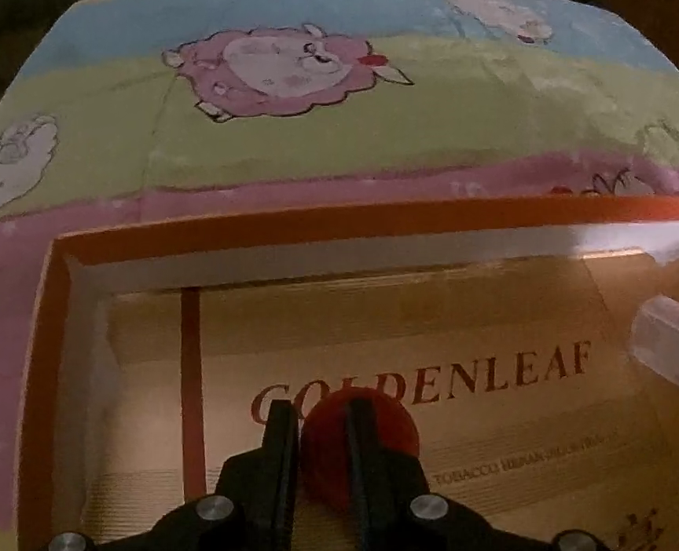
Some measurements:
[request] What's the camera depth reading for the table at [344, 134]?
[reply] 0.213 metres
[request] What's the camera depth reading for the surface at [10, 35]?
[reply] 1.202 metres
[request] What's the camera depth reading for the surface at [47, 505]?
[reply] 0.093 metres
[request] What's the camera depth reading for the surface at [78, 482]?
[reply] 0.108 metres
